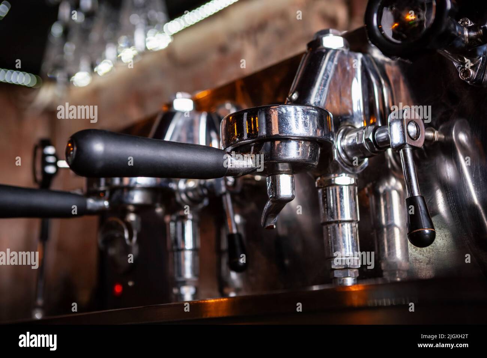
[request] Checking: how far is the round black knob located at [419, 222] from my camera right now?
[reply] 541mm
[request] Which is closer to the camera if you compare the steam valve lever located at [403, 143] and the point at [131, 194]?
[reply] The steam valve lever located at [403, 143]
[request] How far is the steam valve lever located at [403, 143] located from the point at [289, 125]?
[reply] 84mm
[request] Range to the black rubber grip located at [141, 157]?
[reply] 524mm
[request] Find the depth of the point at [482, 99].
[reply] 590mm
